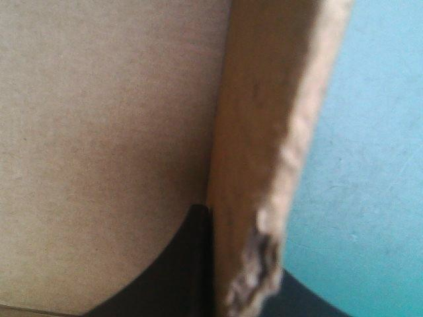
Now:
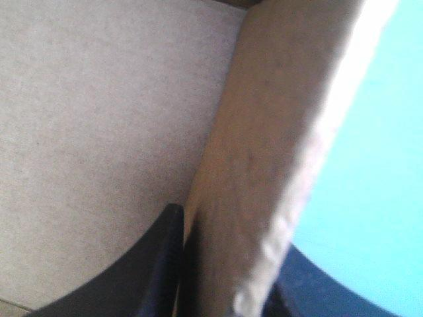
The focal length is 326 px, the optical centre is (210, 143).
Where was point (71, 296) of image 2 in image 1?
on the gripper
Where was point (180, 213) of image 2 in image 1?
on the gripper
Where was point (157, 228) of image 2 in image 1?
on the gripper
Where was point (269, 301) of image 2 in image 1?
on the gripper
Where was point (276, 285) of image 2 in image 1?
on the gripper
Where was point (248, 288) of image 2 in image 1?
moved
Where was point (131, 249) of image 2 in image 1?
on the gripper
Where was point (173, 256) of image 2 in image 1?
on the gripper
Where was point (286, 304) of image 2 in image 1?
on the gripper
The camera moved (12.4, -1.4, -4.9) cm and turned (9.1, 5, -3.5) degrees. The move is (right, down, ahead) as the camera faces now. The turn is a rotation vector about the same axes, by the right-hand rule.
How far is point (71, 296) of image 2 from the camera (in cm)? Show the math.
Same point in image 1: it moves with the camera, so can't triangulate
Depth ≈ 6.5 cm
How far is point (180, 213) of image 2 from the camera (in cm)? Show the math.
Same point in image 1: it moves with the camera, so can't triangulate
Depth ≈ 11.0 cm
